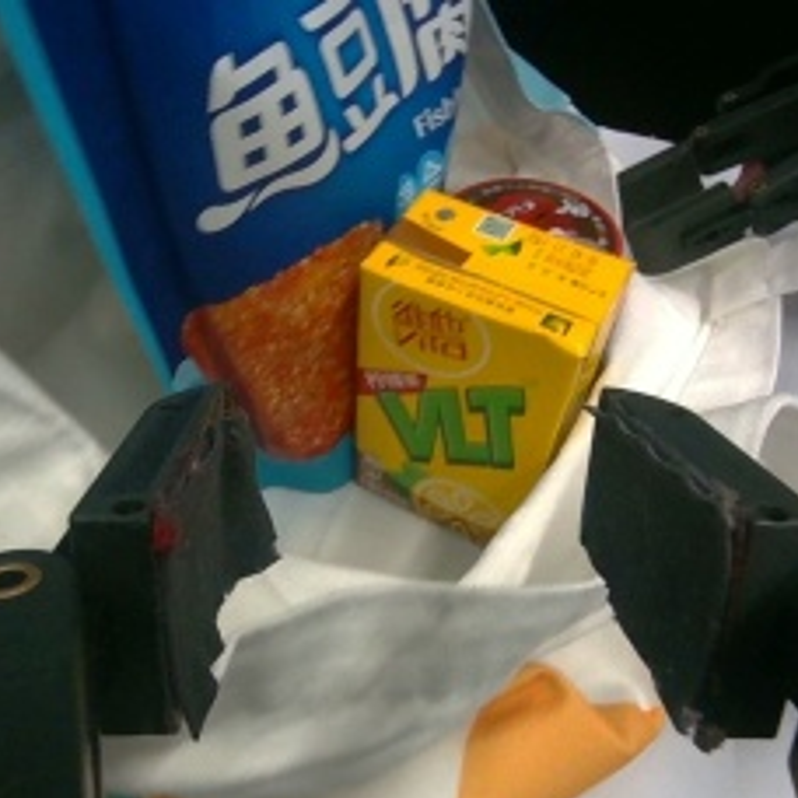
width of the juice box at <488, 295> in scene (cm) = 6.4
